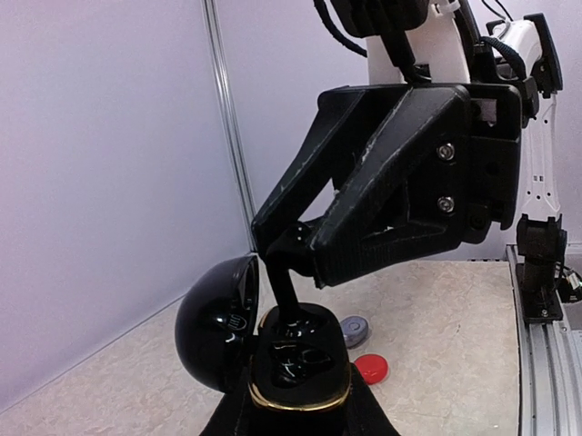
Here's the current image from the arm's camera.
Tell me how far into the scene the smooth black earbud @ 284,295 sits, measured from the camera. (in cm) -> 9.3
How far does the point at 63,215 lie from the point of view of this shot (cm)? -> 52.9
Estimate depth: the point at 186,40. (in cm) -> 78.3
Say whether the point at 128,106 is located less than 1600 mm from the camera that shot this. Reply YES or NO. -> YES
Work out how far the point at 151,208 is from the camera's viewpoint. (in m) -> 0.716
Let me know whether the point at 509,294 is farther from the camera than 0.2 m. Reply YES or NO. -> YES
